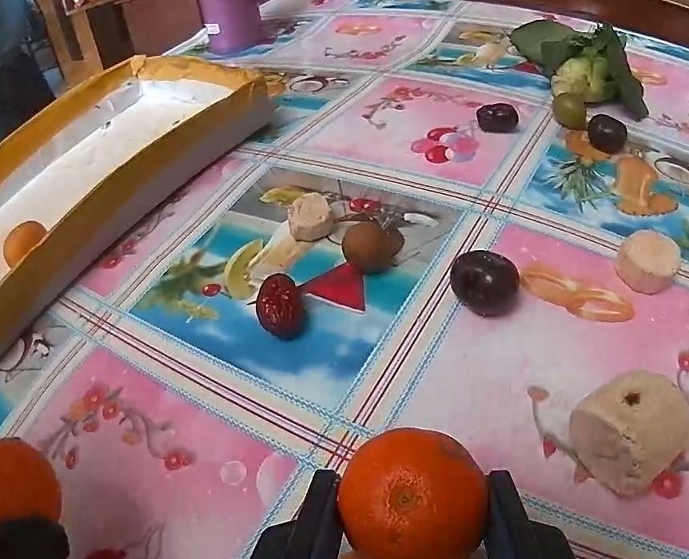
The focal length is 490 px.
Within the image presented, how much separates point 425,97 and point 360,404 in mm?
259

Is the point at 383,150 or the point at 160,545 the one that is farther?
the point at 383,150

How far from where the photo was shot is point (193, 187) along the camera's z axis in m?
0.299

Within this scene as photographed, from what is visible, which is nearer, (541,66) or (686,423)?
(686,423)

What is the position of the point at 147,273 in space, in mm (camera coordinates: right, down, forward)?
(-105, -6, 249)

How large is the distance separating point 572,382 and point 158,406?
0.544 feet

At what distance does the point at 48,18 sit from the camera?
1.828 metres

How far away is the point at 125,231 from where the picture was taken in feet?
0.899

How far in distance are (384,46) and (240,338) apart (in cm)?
36.5

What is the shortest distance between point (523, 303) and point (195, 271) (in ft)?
0.522

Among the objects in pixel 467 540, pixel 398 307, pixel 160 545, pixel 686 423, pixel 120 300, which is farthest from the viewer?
pixel 120 300

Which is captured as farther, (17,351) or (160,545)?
(17,351)

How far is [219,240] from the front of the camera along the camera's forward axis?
0.846 feet

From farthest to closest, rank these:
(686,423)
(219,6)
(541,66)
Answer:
(219,6) > (541,66) > (686,423)

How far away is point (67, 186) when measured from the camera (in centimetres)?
34.0

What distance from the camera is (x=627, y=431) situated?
4.68 inches

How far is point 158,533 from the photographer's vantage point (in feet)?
0.489

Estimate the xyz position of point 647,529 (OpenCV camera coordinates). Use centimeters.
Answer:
(10.0, 8.1, 12.5)

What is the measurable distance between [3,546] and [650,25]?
131.3cm

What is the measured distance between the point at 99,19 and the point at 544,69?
214.2 centimetres

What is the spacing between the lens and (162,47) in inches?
60.81

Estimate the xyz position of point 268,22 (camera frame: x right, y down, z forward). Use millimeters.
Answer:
(-104, -330, 563)

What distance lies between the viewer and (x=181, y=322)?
8.64 inches
